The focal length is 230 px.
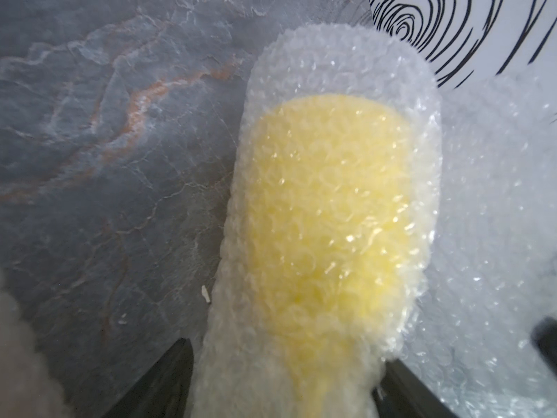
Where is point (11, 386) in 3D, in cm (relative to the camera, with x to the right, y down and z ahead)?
(-7.9, 4.9, 6.7)

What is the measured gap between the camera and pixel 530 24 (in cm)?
28.1

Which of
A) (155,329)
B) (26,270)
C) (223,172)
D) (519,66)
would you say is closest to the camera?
(26,270)

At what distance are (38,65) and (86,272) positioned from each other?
0.070 m

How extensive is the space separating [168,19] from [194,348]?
0.484 ft

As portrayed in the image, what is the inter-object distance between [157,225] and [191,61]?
8.1 cm

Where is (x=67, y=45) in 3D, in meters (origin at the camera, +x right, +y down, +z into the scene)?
(-0.079, -0.058, 0.086)

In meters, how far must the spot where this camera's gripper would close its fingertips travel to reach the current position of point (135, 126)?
0.103

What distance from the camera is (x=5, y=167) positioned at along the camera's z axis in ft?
0.237

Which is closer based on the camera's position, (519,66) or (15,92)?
(15,92)

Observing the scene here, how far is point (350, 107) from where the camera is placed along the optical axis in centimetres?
7.5

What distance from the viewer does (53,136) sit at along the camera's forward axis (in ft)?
0.266

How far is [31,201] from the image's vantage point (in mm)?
75

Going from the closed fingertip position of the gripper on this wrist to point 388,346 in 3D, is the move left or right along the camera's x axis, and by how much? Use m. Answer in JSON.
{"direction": "right", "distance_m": 0.037}

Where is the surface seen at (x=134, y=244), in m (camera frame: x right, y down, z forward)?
(-0.058, 0.013, 0.093)

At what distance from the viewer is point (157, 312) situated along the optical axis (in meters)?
0.095

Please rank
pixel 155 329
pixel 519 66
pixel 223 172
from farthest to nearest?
pixel 519 66
pixel 223 172
pixel 155 329

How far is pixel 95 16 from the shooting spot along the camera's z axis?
93mm

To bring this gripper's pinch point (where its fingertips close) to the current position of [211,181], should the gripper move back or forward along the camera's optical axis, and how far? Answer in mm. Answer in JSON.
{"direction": "forward", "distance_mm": 25}

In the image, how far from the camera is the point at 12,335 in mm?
68

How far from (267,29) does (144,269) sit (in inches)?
6.37

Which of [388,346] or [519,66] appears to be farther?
[519,66]

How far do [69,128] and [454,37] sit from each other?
1.469ft

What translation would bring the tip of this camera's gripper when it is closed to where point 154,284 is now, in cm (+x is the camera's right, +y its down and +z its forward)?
(-5.0, -2.2, 0.1)

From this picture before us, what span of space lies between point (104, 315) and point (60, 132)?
64mm

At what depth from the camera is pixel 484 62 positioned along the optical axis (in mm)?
311
